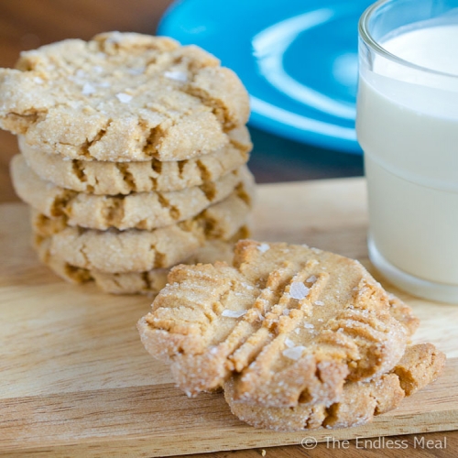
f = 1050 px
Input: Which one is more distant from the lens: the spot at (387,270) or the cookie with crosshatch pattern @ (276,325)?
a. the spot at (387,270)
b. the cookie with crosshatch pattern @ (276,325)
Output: a.
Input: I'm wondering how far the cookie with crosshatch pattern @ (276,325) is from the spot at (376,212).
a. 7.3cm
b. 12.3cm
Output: a.
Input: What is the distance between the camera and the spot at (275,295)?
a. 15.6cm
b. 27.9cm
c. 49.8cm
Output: b.
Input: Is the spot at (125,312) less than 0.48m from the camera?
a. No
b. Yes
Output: b.
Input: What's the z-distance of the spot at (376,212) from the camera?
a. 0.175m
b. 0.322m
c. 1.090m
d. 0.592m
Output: b.
